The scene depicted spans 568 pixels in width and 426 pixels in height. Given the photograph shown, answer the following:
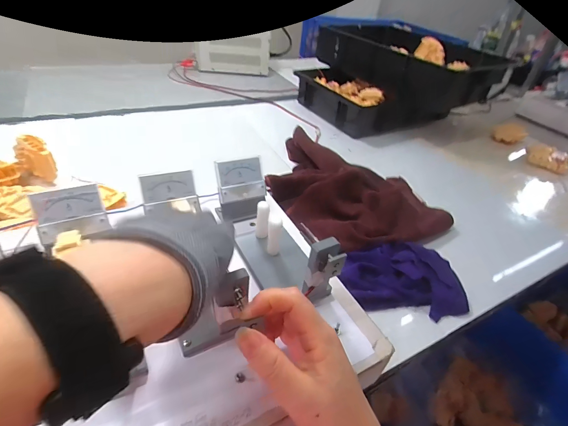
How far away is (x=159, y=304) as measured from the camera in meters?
0.136

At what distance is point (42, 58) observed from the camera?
1.266 meters

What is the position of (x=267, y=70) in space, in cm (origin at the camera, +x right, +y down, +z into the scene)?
(-6.1, -52.9, 116.1)

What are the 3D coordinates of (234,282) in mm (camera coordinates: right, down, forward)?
(-41, 57, 260)

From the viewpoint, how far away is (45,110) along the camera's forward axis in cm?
76.4

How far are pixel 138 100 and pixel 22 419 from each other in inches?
36.63

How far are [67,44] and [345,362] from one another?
5.316 ft

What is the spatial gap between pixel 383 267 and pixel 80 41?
5.029ft

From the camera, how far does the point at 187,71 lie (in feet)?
3.599

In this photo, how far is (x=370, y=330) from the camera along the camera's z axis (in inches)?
12.84

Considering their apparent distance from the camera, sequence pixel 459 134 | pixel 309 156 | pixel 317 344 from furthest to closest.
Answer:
1. pixel 459 134
2. pixel 309 156
3. pixel 317 344

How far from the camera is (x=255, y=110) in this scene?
35.33 inches

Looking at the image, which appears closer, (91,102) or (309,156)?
(309,156)

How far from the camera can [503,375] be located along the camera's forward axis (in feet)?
2.810

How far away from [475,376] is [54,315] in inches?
42.05

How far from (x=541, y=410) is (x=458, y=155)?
871 millimetres

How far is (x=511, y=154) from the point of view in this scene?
1.232 metres

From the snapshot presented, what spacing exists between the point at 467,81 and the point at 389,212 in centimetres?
47.7

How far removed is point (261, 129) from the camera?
838 millimetres

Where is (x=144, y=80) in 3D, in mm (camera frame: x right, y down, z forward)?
(-436, -414, 979)

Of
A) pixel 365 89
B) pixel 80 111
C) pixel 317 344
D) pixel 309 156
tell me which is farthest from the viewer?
pixel 365 89

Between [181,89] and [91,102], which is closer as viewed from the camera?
[91,102]

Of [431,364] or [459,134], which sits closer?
[431,364]
